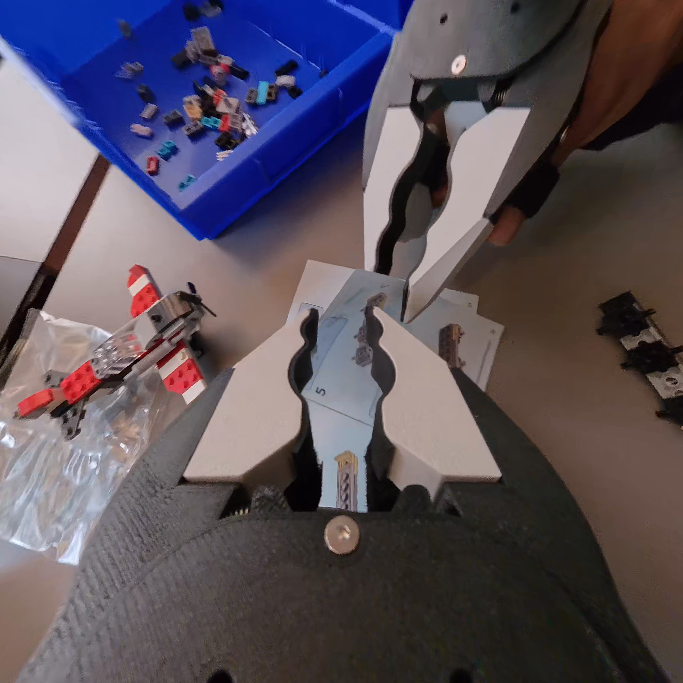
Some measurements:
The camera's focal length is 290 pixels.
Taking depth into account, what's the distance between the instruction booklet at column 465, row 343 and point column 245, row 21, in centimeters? ~38.3 centimeters
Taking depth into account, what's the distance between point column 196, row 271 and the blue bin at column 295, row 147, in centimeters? ~11.6 centimeters
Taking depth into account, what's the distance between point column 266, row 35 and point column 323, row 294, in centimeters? ~28.4 centimeters
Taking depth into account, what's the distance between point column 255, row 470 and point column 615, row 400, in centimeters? ~21.9 centimeters
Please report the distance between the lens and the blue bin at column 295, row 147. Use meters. ~0.202 meters
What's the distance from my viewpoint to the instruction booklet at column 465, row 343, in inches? ~7.6 inches
